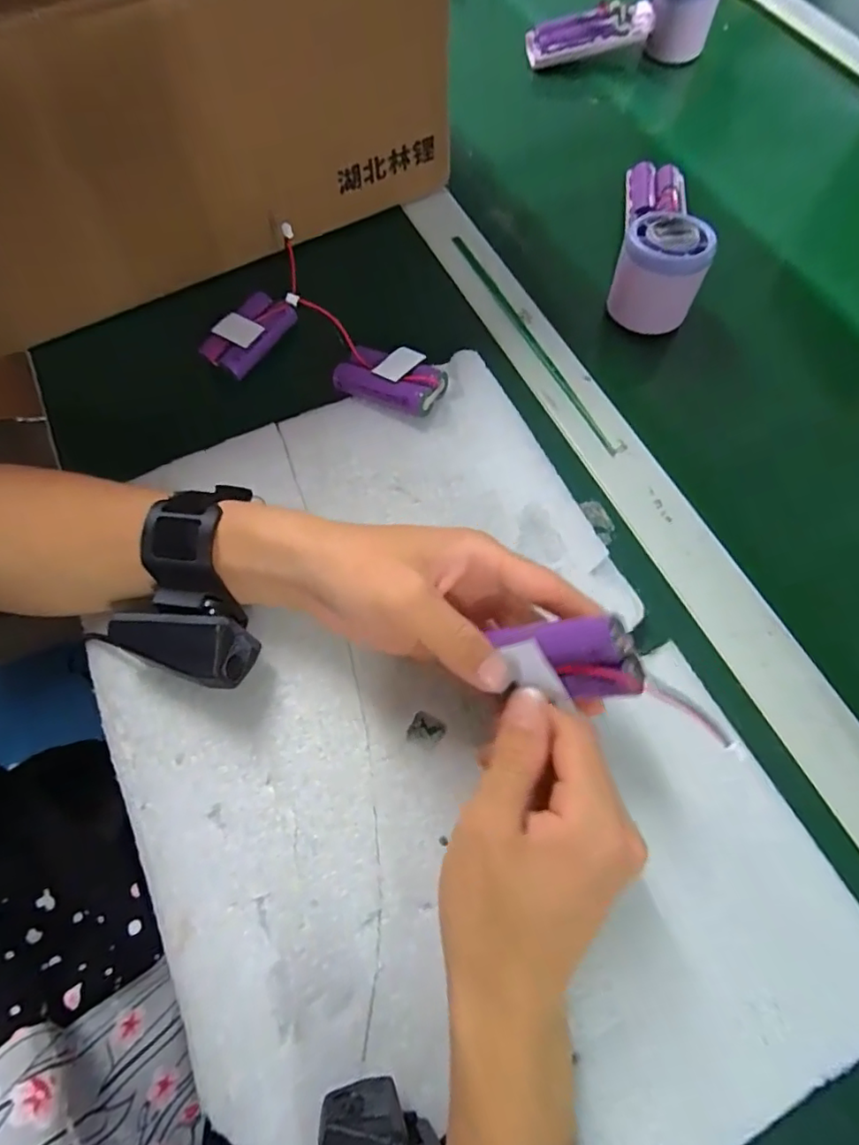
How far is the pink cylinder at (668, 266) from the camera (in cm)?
37.8
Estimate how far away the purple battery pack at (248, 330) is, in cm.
38.1
